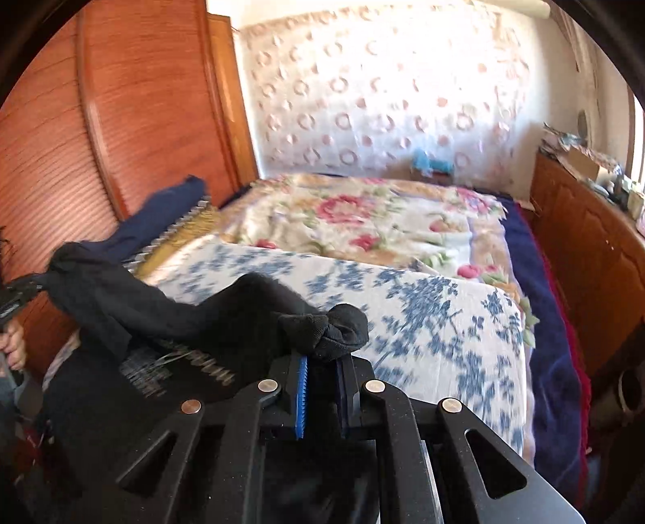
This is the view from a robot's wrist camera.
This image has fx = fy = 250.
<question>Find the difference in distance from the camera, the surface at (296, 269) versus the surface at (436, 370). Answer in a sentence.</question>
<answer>The surface at (296, 269) is farther by 13.5 centimetres.</answer>
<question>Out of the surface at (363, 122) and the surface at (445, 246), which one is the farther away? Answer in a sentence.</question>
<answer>That would be the surface at (363, 122).</answer>
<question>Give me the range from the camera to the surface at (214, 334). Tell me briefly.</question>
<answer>Around 19.0 centimetres.</answer>
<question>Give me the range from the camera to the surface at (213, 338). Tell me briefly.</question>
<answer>Depth: 18.9 centimetres.</answer>
